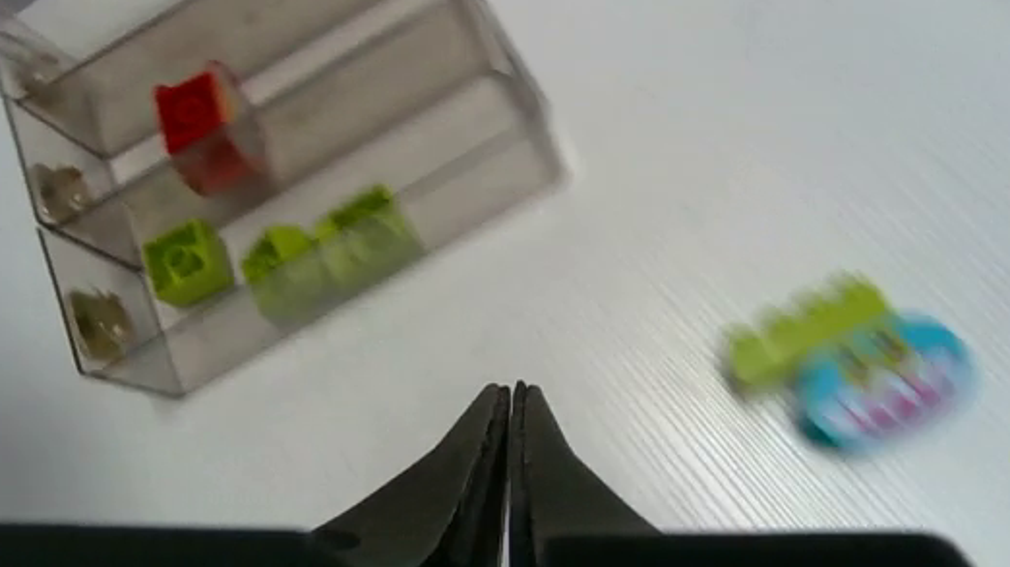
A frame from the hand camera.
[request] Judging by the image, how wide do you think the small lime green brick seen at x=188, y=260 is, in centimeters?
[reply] It measures about 3.9 centimeters.
